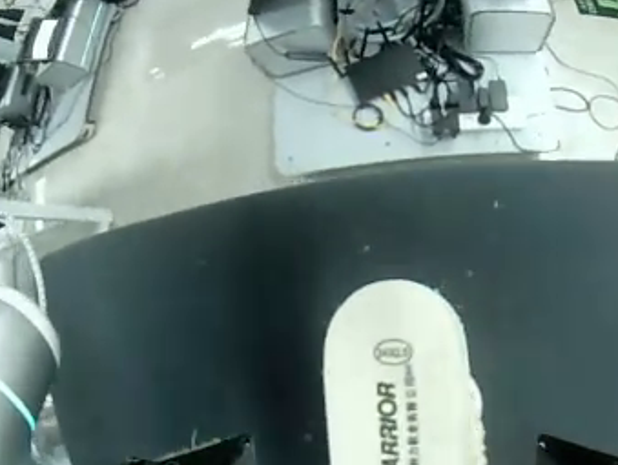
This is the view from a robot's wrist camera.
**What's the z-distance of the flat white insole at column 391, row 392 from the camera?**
~0.157 m

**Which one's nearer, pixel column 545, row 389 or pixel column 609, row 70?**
pixel column 545, row 389

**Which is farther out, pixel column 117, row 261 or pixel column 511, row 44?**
pixel column 511, row 44

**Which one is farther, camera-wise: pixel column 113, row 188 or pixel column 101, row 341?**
pixel column 113, row 188

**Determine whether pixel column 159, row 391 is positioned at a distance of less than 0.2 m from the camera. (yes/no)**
no

